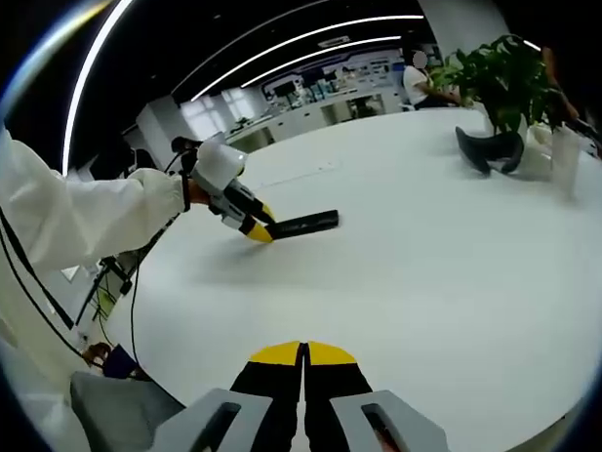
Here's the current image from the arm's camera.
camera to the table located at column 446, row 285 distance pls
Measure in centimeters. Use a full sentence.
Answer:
The distance from the camera to the table located at column 446, row 285 is 18.5 centimeters.
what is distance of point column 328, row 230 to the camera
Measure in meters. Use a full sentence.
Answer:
The estimated depth of point column 328, row 230 from the camera is 0.340 meters.
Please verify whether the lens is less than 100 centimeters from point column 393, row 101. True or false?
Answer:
False
